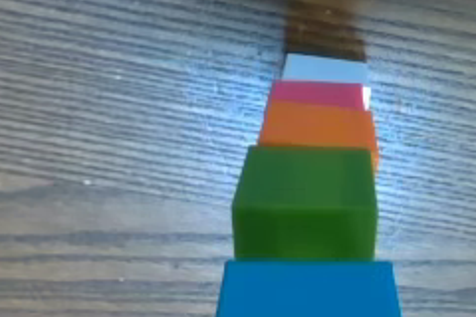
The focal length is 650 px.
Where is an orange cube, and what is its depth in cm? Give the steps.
Pixel: (300, 123)
Edges: (264, 116), (376, 142)
Size in the image = √((376 − 264)² + (142 − 116)²) = 115 px
Real size ≈ 2.6 cm
Depth = focal length × real size / size in the image = 650 × 2.6 / 115 = 14.7 cm
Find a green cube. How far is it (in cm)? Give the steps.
Pixel: (304, 203)
Edges: (233, 202), (375, 204)
Size in the image = √((375 − 233)² + (204 − 202)²) = 142 px
Real size ≈ 2.5 cm
Depth = focal length × real size / size in the image = 650 × 2.5 / 142 = 11.4 cm
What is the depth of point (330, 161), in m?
0.126
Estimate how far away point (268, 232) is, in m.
0.112
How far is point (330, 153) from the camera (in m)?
0.129
